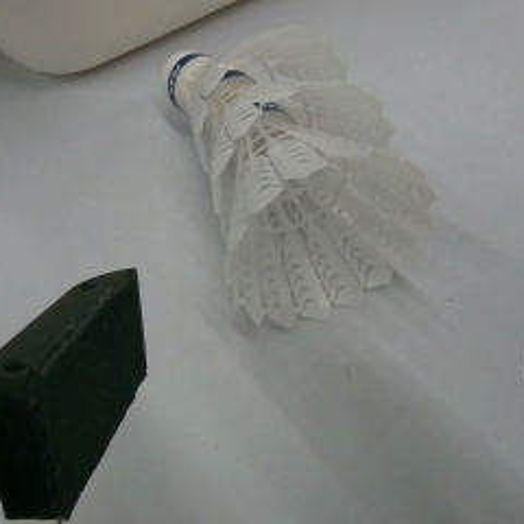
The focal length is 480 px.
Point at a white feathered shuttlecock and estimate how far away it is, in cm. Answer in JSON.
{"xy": [322, 199], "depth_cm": 17.8}
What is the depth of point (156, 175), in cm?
19.1
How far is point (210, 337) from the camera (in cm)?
15.3
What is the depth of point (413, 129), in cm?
20.2
